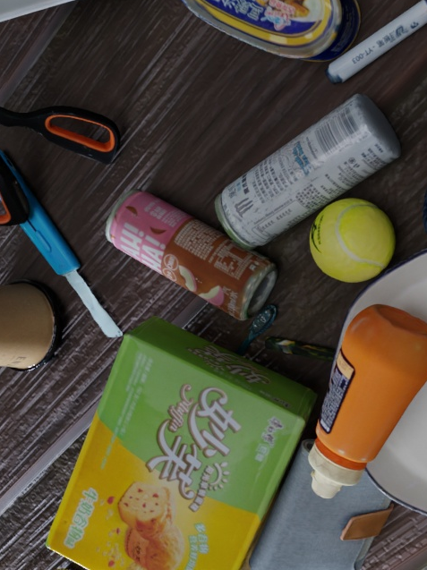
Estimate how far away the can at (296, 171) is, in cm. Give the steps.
Opposite edges: (223, 228), (386, 119)
Physical span ≈ 15.6 cm
Span in pixels = √((386 − 223)² + (228 − 119)²) = 196 px
Focal length ≈ 820 px
Distance from the camera = focal length × physical span / span in pixels = 820 × 15.6 / 196 = 65.3 cm
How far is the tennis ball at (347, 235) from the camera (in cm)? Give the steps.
Opposite edges: (308, 240), (395, 240)
Physical span ≈ 6.7 cm
Span in pixels = 395 − 308 = 87 px
Distance from the camera = focal length × physical span / span in pixels = 820 × 6.7 / 87 = 63.1 cm
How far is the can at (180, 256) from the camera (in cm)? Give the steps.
Opposite edges: (112, 209), (267, 299)
Physical span ≈ 15.5 cm
Span in pixels = √((267 − 112)² + (299 − 209)²) = 179 px
Distance from the camera = focal length × physical span / span in pixels = 820 × 15.5 / 179 = 71.0 cm
